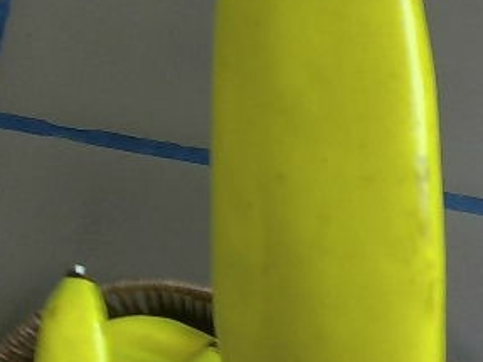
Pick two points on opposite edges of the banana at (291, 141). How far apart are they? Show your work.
Physical size: about 3.5 cm
Opposite edges: (212, 141), (438, 141)
Size in the image = 438 - 212 = 226 px
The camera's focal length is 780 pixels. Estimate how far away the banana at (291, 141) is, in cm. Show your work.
Distance from the camera = focal length * physical size / size in the image = 780 * 3.5 / 226 = 12.1 cm
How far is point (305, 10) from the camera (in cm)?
11.8
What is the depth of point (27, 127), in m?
0.492
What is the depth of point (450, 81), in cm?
49.1
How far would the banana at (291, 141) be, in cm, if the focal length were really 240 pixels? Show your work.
Distance from the camera = focal length * physical size / size in the image = 240 * 3.5 / 226 = 3.7 cm
